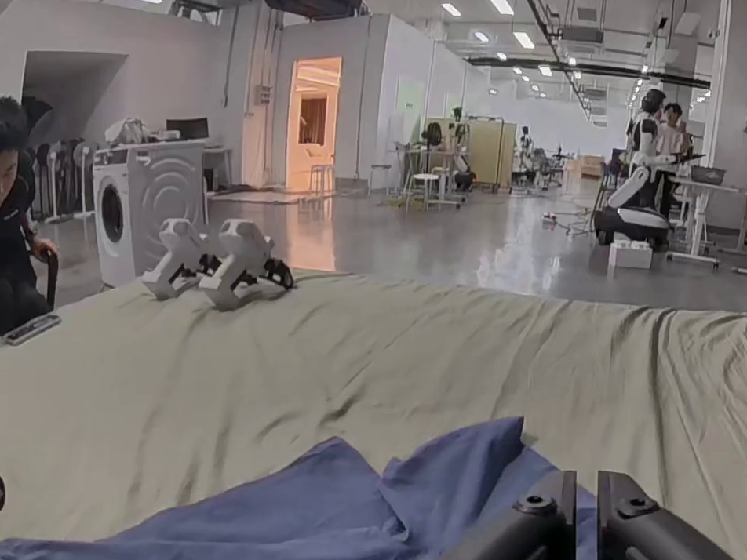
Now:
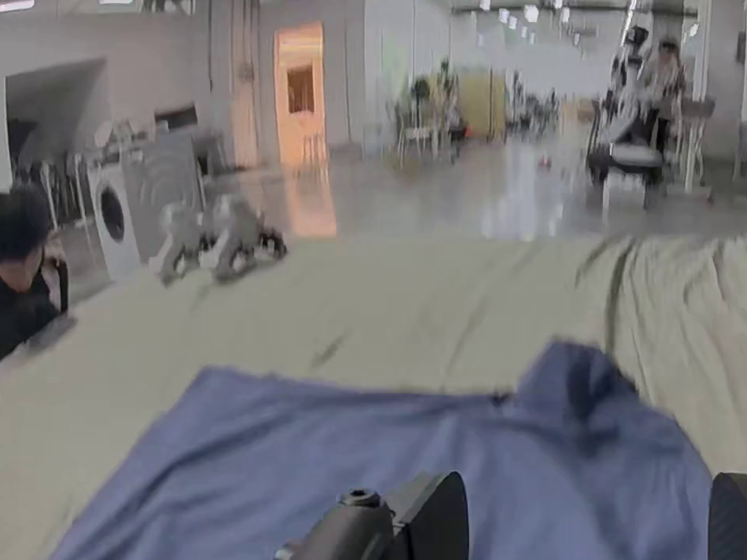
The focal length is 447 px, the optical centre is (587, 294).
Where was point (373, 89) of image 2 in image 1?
[385, 128]
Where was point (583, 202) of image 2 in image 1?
[586, 260]
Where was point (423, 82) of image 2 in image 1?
[435, 126]
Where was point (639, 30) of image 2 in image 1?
[658, 95]
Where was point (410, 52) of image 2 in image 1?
[425, 96]
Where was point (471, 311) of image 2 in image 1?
[503, 377]
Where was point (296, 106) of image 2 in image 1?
[306, 135]
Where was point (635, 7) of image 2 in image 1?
[647, 72]
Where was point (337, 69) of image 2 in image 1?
[352, 103]
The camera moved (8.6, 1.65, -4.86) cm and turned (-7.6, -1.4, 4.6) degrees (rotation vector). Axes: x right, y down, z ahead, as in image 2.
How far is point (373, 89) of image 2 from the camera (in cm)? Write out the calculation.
Same point in image 1: (385, 128)
Lens distortion: too large to triangulate
Estimated depth ≈ 603.3 cm
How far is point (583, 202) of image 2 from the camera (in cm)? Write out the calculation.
Same point in image 1: (586, 260)
Lens distortion: small
With the camera's turn undone = (586, 260) rotated by (7.6, 1.4, -4.6) degrees = (592, 199)
Shift in x = 592 − 583 = 9 px, too small to triangulate
Estimated depth ≈ 371.0 cm
